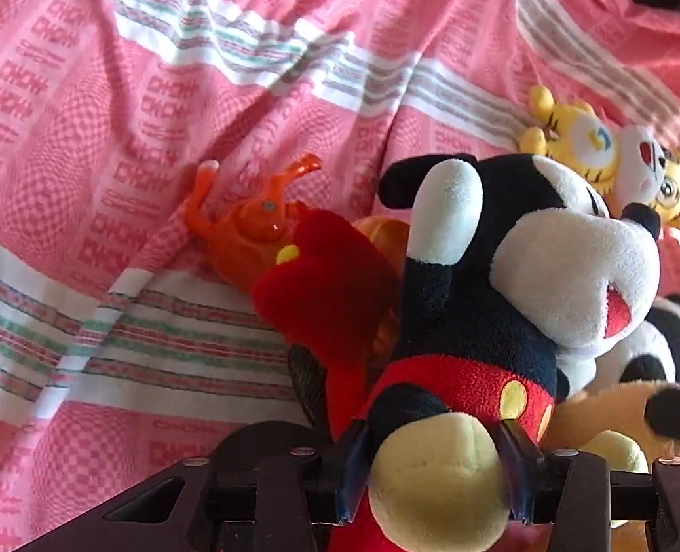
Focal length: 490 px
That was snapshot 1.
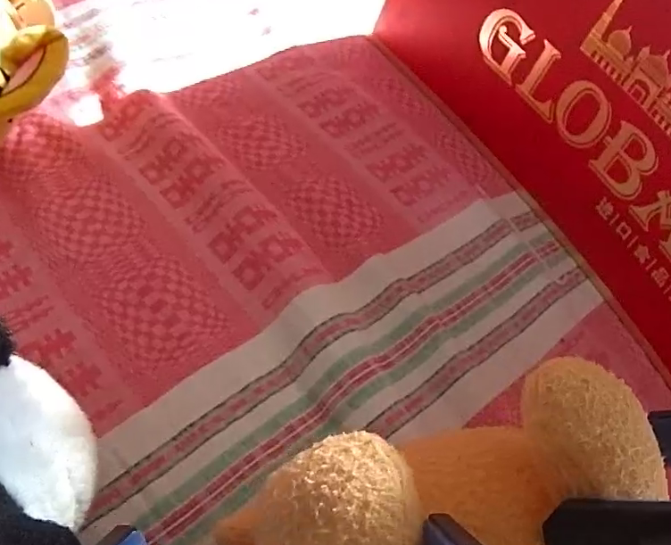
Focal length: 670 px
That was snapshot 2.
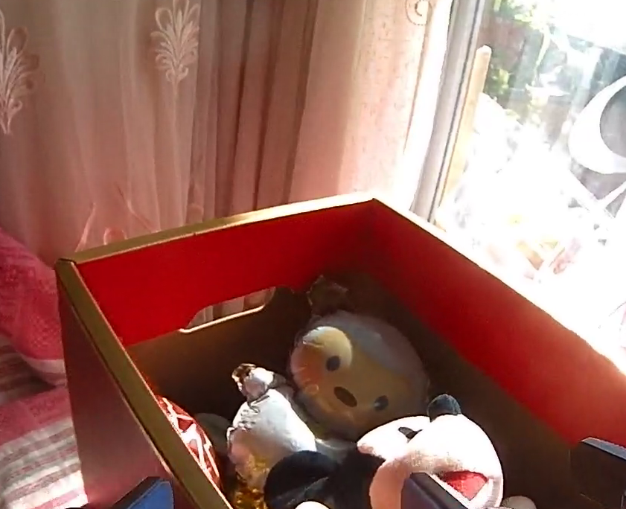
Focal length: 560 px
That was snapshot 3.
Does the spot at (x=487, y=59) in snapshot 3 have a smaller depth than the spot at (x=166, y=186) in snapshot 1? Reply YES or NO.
NO

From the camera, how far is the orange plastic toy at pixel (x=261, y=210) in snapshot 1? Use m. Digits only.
0.259

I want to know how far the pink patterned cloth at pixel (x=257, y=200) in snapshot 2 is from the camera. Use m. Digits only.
0.295

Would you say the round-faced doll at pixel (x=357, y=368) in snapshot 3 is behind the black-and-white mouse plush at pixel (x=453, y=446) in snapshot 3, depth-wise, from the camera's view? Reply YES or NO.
YES

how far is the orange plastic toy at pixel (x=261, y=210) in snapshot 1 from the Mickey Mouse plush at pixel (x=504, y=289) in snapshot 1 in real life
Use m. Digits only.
0.140

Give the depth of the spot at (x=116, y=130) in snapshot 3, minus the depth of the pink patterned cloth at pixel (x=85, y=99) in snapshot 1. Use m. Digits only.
0.220

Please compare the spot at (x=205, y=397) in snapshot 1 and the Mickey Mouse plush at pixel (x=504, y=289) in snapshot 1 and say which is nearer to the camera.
Mickey Mouse plush at pixel (x=504, y=289) in snapshot 1

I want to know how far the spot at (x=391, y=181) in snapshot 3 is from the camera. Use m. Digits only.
0.660

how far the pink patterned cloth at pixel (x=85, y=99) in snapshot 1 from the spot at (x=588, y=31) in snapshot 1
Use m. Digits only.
0.618

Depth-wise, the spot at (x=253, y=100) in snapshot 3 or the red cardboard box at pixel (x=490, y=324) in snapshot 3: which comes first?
red cardboard box at pixel (x=490, y=324) in snapshot 3

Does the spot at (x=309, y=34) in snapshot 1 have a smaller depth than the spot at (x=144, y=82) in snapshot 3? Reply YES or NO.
YES

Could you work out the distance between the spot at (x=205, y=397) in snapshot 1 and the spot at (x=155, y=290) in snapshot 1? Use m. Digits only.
0.064

